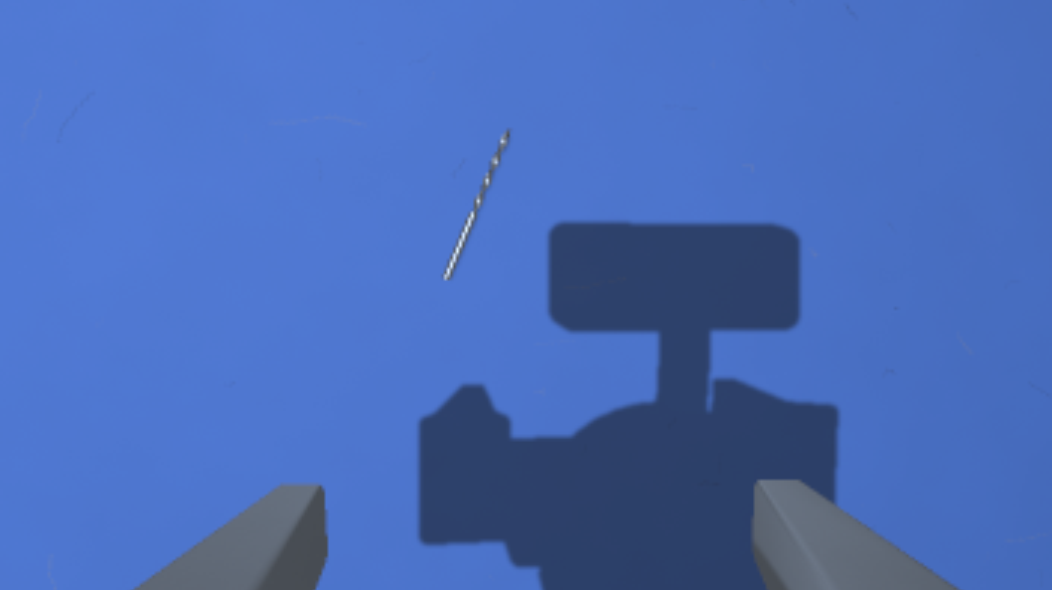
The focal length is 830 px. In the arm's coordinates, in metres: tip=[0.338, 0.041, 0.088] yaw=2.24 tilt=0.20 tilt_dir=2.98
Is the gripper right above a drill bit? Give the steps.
Drill bit: at (472, 216)
Going straight down, the gripper lands at: (471, 334)
Offset right in the image ≈ 0.001 m
Offset up in the image ≈ 0.043 m
Image right, in the arm's axes = (cos(yaw), sin(yaw)) = (cos(2.24), sin(2.24)) = (-0.620, 0.784)
Image up, in the arm's axes = (-sin(yaw), cos(yaw)) = (-0.784, -0.620)
Move = offset right × image right + offset up × image up = 0.001 × (-0.620, 0.784) + 0.043 × (-0.784, -0.620) = (-0.034, -0.026) m
New position = tip + move = (0.338, 0.041) + (-0.034, -0.026) = (0.304, 0.015) m
Length of the move = √((-0.034)² + (-0.026)²) = 0.043 m
Lined up (within 0.02 m)? 0.043 ≥ 0.02, so no
